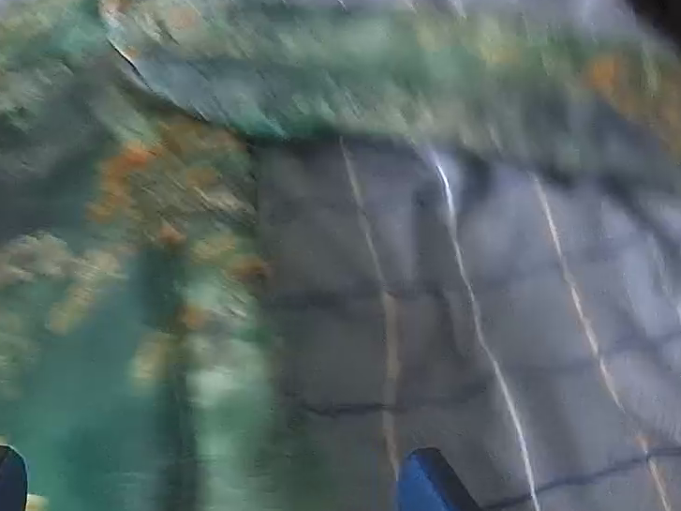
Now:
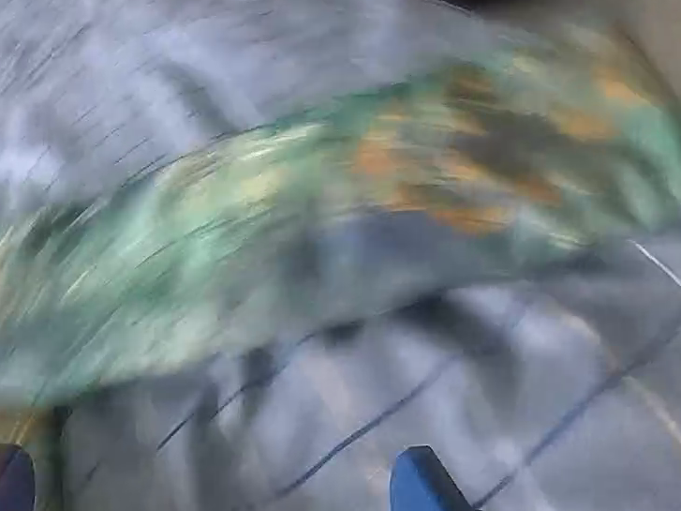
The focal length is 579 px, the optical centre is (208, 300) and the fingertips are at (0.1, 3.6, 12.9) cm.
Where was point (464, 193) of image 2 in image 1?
[671, 128]
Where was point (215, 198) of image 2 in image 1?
[457, 42]
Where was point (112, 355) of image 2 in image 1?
[349, 108]
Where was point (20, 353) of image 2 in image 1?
[230, 82]
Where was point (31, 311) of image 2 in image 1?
[247, 54]
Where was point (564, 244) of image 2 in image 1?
out of view
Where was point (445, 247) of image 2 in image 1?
[657, 154]
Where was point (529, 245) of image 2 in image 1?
out of view
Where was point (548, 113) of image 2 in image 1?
out of view
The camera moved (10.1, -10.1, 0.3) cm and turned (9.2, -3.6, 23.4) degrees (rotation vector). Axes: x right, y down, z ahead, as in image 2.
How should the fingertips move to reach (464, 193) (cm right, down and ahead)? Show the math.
In image 1: (671, 128)
Lens distortion: too large to triangulate
Estimated depth ≈ 21.9 cm
Right of the camera ≈ 10.5 cm
Down from the camera ≈ -4.4 cm
From the fingertips = (right, down, depth) - fingertips = (10.5, -4.4, 21.9) - (0.1, 3.6, 12.9) = (10.4, -8.0, 9.0) cm
Between the fingers? no
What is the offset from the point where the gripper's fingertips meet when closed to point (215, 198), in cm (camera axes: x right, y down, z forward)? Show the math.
In image 1: (457, 42)
Lens distortion: too large to triangulate
Estimated depth ≈ 31.0 cm
Right of the camera = (x - centre x) × depth / focal length = (215 - 208) × 31.0 / 579 = 0.4 cm
Down from the camera = (y - centre y) × depth / focal length = (198 - 300) × 31.0 / 579 = -5.5 cm
From the fingertips = (right, down, depth) - fingertips = (0.4, -5.5, 31.0) - (0.1, 3.6, 12.9) = (0.3, -9.1, 18.1) cm
Between the fingers? no
